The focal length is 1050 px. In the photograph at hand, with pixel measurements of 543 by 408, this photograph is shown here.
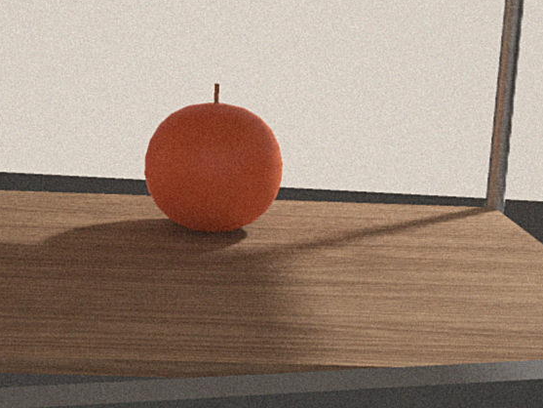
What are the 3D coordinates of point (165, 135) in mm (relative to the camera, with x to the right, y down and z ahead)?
(-53, -34, 522)

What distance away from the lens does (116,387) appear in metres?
0.240

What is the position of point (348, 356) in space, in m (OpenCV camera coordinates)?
(0.027, 0.054, 0.374)

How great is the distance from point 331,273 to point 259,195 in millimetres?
66

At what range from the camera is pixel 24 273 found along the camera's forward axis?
45.2 cm

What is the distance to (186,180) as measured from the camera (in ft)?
1.679

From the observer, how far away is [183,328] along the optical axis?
0.394m

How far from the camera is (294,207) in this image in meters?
0.615

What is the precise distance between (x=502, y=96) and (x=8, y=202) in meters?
0.295

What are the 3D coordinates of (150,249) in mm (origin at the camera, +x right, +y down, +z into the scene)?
(-58, 22, 504)

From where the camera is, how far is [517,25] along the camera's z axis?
61.6 cm

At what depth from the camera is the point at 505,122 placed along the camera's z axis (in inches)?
24.71

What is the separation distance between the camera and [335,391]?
246 millimetres

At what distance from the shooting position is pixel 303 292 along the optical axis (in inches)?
17.65

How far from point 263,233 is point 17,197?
0.506ft
